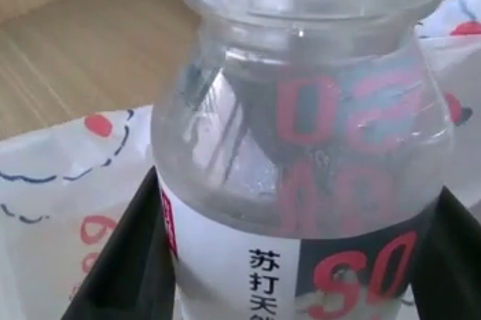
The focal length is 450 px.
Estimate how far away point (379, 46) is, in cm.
7.0
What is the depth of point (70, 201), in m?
0.175
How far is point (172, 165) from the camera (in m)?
0.084
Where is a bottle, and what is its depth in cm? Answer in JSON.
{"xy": [304, 124], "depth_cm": 7.2}
